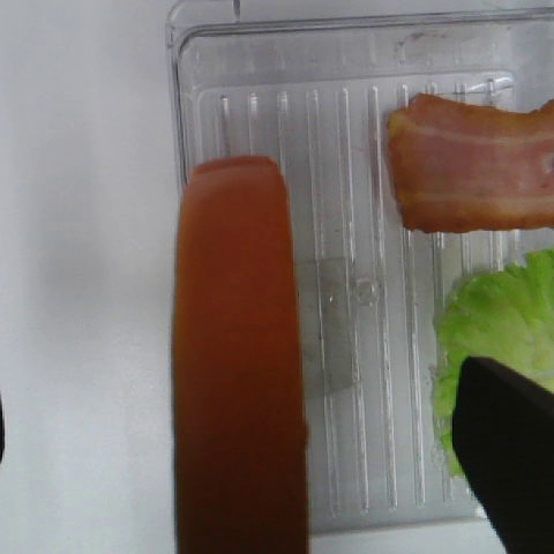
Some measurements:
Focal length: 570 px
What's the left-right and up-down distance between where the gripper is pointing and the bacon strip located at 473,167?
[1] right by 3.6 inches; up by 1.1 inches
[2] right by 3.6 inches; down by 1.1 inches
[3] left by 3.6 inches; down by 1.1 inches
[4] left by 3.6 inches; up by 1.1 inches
1
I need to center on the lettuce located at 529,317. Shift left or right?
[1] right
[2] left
1
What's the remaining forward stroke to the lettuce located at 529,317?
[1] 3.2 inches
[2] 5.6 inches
1
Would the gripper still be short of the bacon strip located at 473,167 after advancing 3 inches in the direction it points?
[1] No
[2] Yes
2
